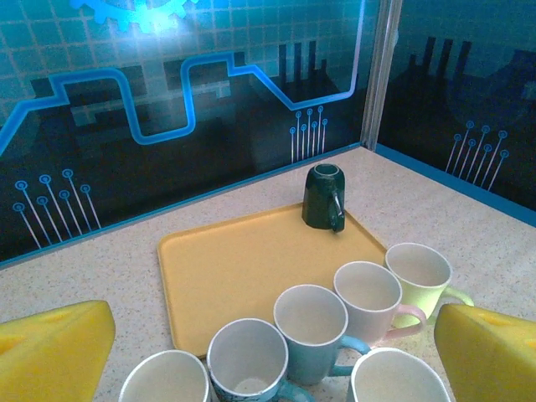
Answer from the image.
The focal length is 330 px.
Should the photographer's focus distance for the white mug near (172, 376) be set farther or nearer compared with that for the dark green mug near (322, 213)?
nearer
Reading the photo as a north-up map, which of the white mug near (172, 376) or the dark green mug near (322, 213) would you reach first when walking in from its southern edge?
the white mug
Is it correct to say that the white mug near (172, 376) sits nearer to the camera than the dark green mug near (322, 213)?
yes
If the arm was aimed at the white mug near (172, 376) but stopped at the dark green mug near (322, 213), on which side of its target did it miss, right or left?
right
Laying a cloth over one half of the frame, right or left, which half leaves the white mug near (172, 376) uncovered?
right
